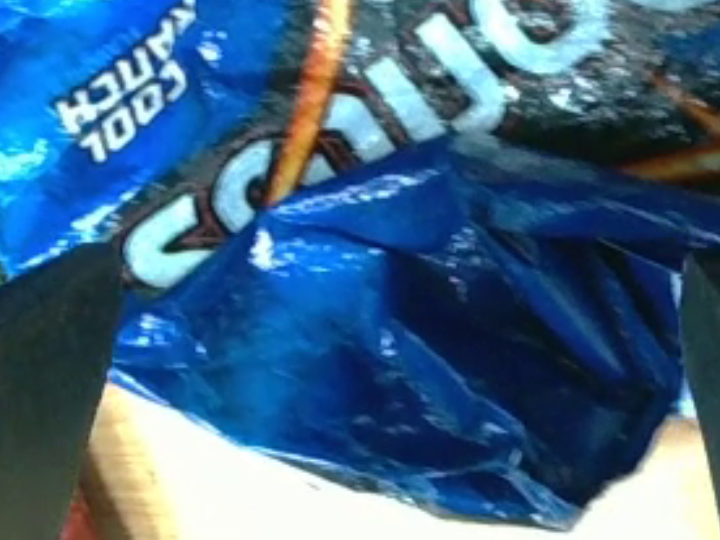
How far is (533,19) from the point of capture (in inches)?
6.88

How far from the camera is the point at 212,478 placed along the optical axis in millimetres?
234

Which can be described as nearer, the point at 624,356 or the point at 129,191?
the point at 624,356

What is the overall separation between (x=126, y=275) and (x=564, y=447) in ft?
0.29

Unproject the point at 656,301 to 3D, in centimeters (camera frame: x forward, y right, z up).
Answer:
(16.0, 4.7, -0.5)

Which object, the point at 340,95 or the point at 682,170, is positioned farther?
the point at 340,95

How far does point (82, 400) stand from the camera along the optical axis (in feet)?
0.47

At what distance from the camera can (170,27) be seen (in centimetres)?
19.4

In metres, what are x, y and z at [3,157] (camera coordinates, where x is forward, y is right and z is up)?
(0.205, -0.070, 0.023)

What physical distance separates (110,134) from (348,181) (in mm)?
51

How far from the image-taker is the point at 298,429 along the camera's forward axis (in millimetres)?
181

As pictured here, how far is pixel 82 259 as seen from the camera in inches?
5.66

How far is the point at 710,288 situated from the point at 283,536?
12.6 centimetres

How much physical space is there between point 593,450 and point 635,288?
26 millimetres

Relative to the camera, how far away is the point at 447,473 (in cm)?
16.8

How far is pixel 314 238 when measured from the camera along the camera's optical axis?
181 millimetres

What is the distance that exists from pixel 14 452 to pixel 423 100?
98 mm

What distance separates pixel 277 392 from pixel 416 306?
30 mm

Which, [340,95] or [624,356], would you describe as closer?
[624,356]

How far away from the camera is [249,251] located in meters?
0.19

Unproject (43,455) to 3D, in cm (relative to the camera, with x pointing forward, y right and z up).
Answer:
(12.8, -3.8, -2.2)
